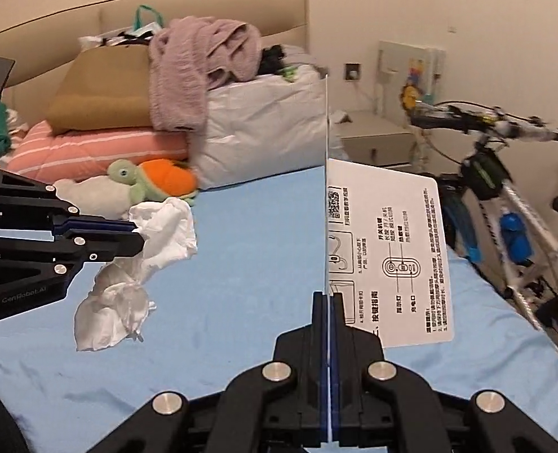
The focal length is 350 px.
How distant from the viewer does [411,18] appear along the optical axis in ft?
4.72

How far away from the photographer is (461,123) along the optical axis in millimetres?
718

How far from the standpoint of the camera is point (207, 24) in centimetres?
96.9

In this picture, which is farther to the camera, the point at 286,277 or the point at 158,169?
the point at 158,169

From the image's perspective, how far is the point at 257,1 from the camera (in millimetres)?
1242

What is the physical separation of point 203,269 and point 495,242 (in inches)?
33.25

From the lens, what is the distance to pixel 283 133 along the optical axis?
1006 mm

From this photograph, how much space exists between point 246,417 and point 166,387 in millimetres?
484

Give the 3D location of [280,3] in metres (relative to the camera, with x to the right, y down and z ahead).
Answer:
(-0.021, -0.956, 1.270)

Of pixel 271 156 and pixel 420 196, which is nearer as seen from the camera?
pixel 420 196

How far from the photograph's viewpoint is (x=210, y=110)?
0.94 m

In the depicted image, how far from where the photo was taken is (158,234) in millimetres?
223

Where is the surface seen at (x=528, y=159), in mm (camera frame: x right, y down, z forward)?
(910, -247, 1015)

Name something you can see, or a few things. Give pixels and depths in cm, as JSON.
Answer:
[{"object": "nightstand", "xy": [376, 136], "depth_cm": 147.8}, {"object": "tissue", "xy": [168, 232], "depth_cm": 22.5}, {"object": "stiff card", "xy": [393, 260], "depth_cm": 15.0}, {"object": "purple garment", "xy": [207, 69], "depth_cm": 91.3}]

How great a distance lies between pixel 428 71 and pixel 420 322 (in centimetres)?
153.9

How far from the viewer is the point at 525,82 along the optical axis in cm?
93.5

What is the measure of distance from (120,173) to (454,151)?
136.5 cm
